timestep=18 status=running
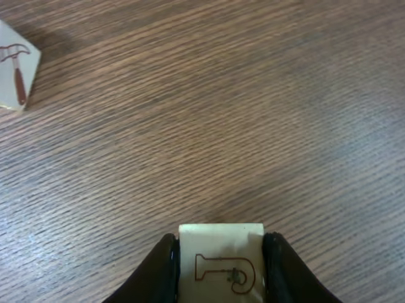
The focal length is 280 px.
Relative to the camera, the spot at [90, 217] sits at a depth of 13.3 centimeters.
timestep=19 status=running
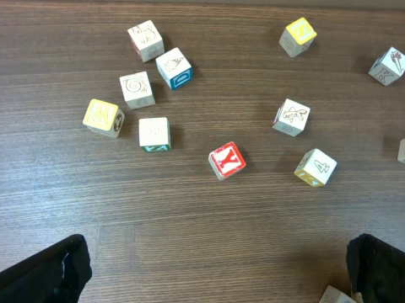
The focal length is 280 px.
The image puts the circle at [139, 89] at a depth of 30.7 centimeters.
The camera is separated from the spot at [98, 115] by 29.9 centimeters.
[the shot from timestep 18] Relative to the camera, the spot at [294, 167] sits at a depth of 13.5 centimeters.
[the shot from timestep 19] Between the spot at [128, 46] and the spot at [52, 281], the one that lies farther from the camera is the spot at [128, 46].
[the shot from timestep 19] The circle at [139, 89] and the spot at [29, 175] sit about 15.3 centimeters from each other.
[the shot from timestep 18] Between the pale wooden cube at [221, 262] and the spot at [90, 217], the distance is 7.4 centimeters.
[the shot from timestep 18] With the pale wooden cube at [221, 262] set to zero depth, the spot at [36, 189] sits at 4.7 centimeters.
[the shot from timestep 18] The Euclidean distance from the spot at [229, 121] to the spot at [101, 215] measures 7.6 centimeters.
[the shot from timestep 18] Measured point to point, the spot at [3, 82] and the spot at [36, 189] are 4.9 centimeters apart.
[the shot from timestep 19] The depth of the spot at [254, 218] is 30.6 centimeters.
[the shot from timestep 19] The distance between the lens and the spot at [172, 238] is 30.1 centimeters.
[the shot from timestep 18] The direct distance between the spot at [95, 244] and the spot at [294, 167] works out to 10.2 centimeters.
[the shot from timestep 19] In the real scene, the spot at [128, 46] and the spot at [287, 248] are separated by 31.0 centimeters, point to point.
